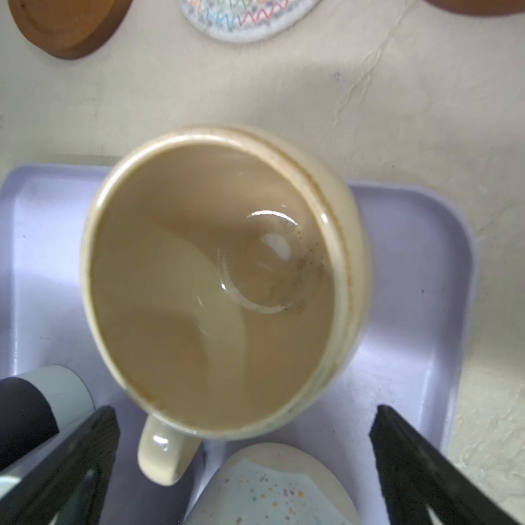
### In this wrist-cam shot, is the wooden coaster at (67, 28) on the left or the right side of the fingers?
left

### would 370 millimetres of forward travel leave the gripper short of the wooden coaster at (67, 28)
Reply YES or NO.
NO

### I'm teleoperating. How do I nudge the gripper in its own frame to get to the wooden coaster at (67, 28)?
123 millimetres left, 130 millimetres up, 181 millimetres forward

